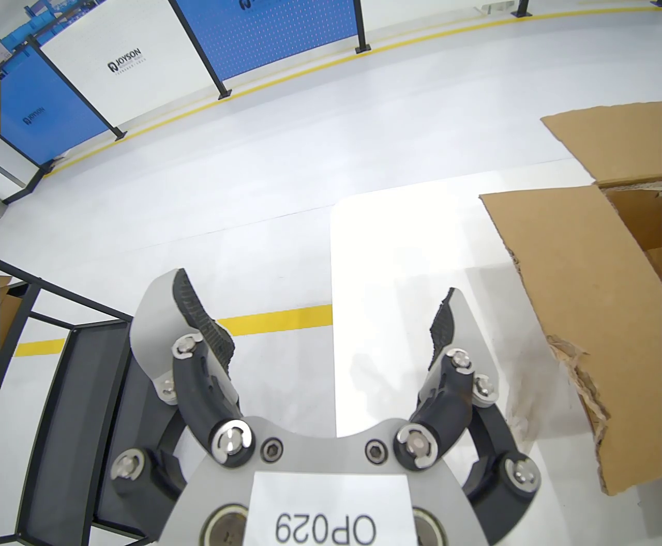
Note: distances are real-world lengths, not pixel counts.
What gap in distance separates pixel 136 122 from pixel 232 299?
103.46 inches

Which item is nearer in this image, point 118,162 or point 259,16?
point 259,16

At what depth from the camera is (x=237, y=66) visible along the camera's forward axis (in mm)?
2176

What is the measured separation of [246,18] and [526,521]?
303.3cm

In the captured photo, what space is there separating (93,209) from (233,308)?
5.970 ft

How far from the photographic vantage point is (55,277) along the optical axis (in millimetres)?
1682

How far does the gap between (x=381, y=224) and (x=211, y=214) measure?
1425mm

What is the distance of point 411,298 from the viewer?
371 mm

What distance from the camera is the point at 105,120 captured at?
7.841 ft

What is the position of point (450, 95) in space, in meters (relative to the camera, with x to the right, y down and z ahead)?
(0.855, -1.212, 1.563)

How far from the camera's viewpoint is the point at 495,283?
1.160 ft

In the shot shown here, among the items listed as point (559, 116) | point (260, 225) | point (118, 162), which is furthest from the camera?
point (118, 162)

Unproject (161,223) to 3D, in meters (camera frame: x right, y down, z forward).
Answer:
(-1.089, -0.380, 1.653)

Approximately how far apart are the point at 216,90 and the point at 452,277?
295.6 cm

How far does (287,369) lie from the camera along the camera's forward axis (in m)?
1.029

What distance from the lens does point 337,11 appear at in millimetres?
1899

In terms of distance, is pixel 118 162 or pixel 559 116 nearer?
pixel 559 116

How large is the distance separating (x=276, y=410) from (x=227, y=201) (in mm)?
1275

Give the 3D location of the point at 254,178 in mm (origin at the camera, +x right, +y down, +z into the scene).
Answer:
(-442, -669, 1631)

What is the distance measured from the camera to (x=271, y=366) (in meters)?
1.049

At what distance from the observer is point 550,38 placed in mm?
1634

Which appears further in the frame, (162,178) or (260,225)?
(162,178)

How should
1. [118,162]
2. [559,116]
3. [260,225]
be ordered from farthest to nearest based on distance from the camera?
[118,162] > [260,225] > [559,116]
